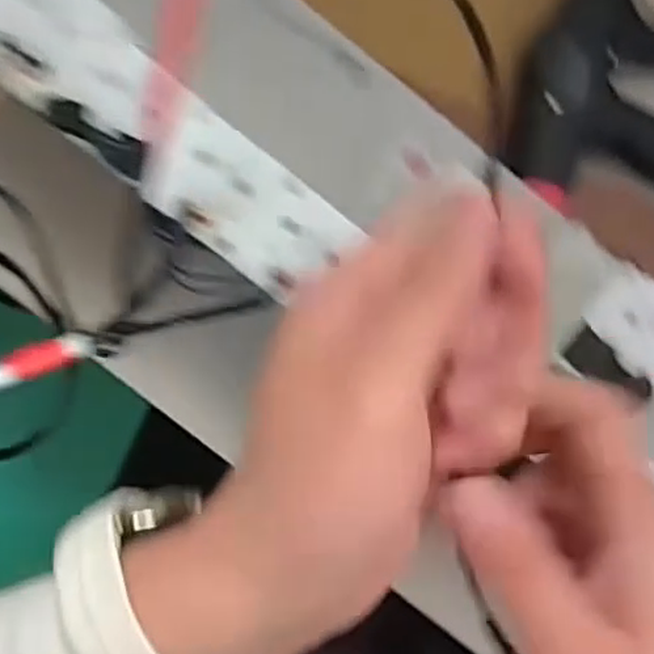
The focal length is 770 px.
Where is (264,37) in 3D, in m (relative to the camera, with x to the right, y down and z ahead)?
(-0.027, -0.130, 0.374)

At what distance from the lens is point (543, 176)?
40.6 centimetres

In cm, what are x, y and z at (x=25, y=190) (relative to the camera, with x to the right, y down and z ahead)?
(-12.5, -5.5, 34.4)

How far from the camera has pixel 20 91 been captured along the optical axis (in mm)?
337

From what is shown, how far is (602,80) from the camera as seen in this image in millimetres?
399

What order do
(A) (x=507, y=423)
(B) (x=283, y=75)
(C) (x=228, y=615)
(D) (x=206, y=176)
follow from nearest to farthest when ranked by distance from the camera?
1. (C) (x=228, y=615)
2. (A) (x=507, y=423)
3. (D) (x=206, y=176)
4. (B) (x=283, y=75)

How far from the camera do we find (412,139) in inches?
14.00

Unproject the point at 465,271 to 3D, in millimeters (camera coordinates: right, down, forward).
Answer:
(34, -13, 186)

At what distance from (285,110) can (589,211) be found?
0.166 metres

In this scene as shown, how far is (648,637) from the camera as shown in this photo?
197 millimetres

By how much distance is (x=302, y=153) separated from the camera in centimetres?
39.2

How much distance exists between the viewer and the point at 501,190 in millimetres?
189

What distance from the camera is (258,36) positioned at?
0.374 m

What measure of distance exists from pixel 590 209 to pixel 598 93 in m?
0.057

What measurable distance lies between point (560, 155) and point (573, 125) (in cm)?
1.6

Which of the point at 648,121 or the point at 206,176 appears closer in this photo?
the point at 206,176

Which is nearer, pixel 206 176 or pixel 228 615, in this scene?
pixel 228 615

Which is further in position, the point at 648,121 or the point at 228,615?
the point at 648,121

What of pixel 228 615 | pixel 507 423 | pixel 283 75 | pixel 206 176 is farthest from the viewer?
pixel 283 75

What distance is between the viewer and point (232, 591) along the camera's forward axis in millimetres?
181

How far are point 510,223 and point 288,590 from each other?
104 mm

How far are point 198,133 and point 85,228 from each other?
0.074 m

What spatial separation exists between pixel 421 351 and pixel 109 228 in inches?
8.86
